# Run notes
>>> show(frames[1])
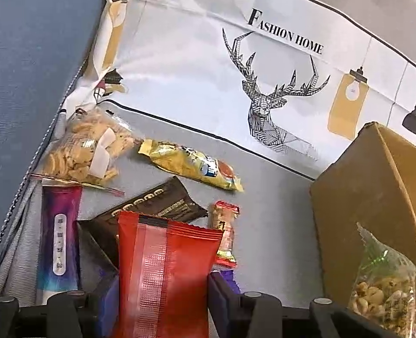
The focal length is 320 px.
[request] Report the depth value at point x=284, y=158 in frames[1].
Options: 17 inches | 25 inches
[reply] 17 inches
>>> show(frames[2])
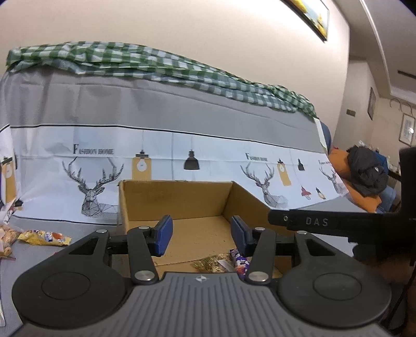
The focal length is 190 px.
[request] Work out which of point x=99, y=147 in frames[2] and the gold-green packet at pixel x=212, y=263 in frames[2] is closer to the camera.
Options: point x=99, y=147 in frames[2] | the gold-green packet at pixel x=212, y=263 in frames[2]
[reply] the gold-green packet at pixel x=212, y=263 in frames[2]
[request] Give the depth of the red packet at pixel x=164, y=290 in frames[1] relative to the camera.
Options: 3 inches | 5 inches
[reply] 5 inches
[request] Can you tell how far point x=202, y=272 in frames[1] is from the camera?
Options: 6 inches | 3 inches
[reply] 6 inches
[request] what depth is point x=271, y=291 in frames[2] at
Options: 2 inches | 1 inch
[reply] 2 inches
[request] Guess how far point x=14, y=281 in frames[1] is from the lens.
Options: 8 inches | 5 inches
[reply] 8 inches
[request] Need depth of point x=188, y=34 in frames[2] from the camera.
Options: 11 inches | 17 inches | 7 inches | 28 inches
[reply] 28 inches
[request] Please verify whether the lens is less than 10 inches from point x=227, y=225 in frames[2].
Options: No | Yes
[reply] No
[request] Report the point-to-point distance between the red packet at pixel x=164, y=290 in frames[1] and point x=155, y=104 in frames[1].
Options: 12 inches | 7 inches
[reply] 12 inches
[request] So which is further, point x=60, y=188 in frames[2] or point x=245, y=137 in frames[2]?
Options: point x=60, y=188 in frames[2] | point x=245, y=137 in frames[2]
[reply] point x=245, y=137 in frames[2]
